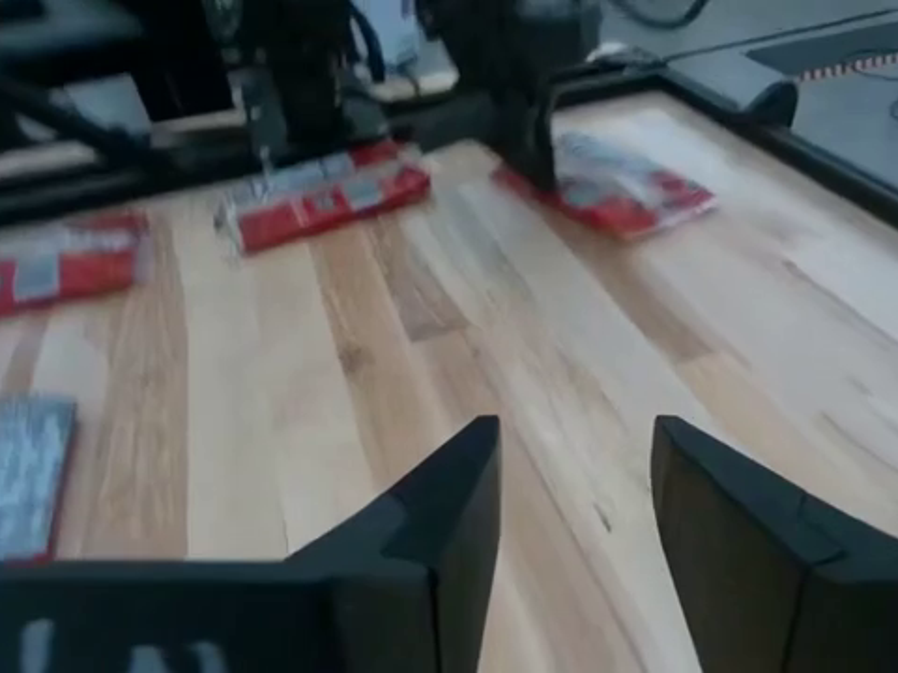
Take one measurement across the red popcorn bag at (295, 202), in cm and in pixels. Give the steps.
True size ~ 16.7 cm
Edge pixels: (222, 224), (419, 166)
Size in pixels = sqrt((419 - 222)**2 + (224 - 166)**2) = 205 px
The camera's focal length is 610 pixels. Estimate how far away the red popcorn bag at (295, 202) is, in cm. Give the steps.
Distance = focal length * true size / size in pixels = 610 * 16.7 / 205 = 49.7 cm
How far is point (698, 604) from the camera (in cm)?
8.4
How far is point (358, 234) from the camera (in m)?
0.473
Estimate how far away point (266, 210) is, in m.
0.485
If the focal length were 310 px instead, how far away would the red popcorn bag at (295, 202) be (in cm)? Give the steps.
Distance = focal length * true size / size in pixels = 310 * 16.7 / 205 = 25.3 cm
